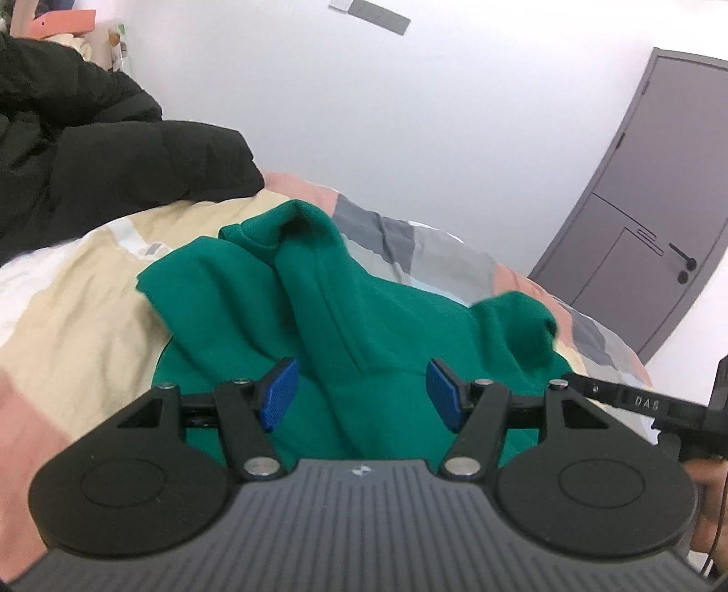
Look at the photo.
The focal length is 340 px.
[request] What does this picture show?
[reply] A gripper with blue-tipped fingers is in front of a crumpled green cloth lying on a bed with a patterned cover.
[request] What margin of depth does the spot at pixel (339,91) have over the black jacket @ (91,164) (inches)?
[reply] 41.0
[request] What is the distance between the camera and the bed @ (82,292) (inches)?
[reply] 8.8
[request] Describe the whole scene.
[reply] A crumpled green garment or cloth lies on a bed covered with a beige, grey, white and pinkish patterned sheet, with a puffy black item at the left. Behind the bed are a plain white wall and a grey door with a dark handle. A dark gripper with blue fingertips fills the bottom of the view, and at the right a hand holds a black device with white lettering.
